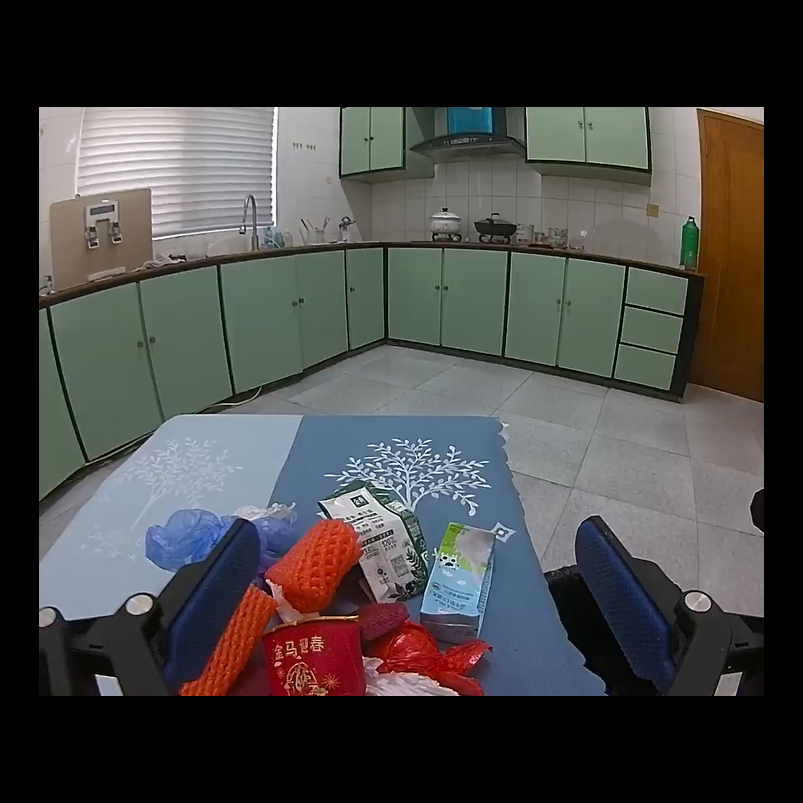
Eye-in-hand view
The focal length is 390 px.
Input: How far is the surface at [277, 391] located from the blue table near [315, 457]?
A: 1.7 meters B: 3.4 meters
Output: A: 1.7 meters
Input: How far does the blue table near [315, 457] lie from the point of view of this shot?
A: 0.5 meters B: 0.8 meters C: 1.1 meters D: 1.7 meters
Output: A: 0.5 meters
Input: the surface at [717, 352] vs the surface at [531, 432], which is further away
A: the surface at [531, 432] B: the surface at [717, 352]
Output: B: the surface at [717, 352]
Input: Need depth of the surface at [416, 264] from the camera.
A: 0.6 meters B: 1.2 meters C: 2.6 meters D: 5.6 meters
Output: C: 2.6 meters
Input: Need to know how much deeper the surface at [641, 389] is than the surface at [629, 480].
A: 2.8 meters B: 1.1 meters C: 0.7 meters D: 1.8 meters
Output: C: 0.7 meters
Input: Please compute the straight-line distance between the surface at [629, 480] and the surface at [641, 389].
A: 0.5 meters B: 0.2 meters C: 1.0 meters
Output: C: 1.0 meters
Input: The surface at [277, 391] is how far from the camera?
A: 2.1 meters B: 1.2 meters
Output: A: 2.1 meters
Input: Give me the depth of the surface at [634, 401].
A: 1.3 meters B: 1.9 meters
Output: B: 1.9 meters
